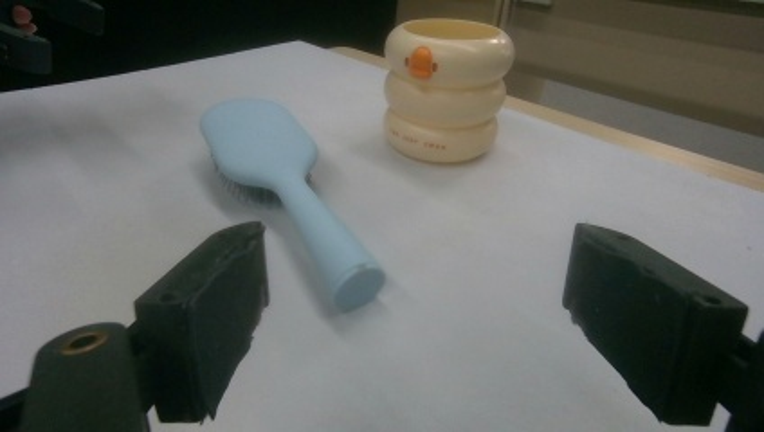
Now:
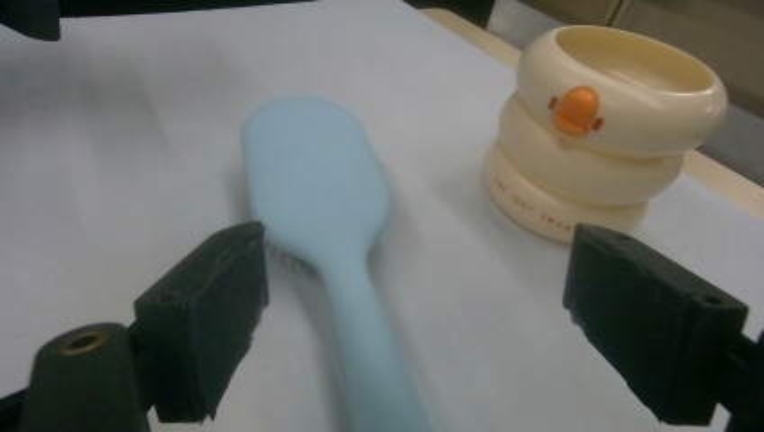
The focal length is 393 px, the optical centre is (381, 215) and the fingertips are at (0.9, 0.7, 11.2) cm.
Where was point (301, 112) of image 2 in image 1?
[242, 105]
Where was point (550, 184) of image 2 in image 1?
[424, 120]
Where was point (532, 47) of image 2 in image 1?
[391, 35]
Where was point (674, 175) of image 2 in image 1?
[502, 98]
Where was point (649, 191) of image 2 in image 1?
[490, 110]
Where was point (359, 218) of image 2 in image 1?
[295, 155]
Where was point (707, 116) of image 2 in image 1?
[504, 54]
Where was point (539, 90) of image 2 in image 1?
[398, 57]
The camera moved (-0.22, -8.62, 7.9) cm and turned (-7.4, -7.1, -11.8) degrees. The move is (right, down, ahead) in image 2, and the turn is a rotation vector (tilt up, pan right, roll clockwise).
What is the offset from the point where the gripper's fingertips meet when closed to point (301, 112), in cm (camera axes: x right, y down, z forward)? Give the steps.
Match in image 1: (242, 105)
Lens distortion: small
Without the rotation = (242, 105) rotated by (7.4, 7.1, 11.8) degrees = (320, 31)
Disparity in y = 31 - 112 = -81 px
Pixels from centre = 31 - 215 = -184 px
Depth = (focal length * move down - pixels from centre * move ahead) / disparity = (393 * (-8.62) - (-184) * 7.9) / (-81) = (-3387.66 - (-1453.6)) / (-81) = -1934.06 / (-81) = 23.9 cm
Right of the camera = (x - centre x) * depth / focal length = (301 - 381) * 23.9 / 393 = -4.9 cm
Down from the camera = (y - centre y) * depth / focal length = (112 - 215) * 23.9 / 393 = -6.3 cm
Offset = (right, down, depth) - fingertips = (-4.9, -6.3, 23.9) - (0.9, 0.7, 11.2) = (-5.8, -7.0, 12.7) cm
Between the fingers? no
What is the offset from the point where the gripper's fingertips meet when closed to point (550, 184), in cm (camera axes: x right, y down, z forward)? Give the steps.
Match in image 1: (424, 120)
Lens distortion: small
Without the rotation = (424, 120) rotated by (7.4, 7.1, 11.8) degrees = (502, 78)
Disparity in y = 78 - 184 = -106 px
Pixels from centre = 78 - 215 = -137 px
Depth = (focal length * move down - pixels from centre * move ahead) / disparity = (393 * (-8.62) - (-137) * 7.9) / (-106) = (-3387.66 - (-1082.3)) / (-106) = -2305.36 / (-106) = 21.7 cm
Right of the camera = (x - centre x) * depth / focal length = (550 - 381) * 21.7 / 393 = 9.3 cm
Down from the camera = (y - centre y) * depth / focal length = (184 - 215) * 21.7 / 393 = -1.7 cm
Offset = (right, down, depth) - fingertips = (9.3, -1.7, 21.7) - (0.9, 0.7, 11.2) = (8.4, -2.4, 10.5) cm
Between the fingers? no
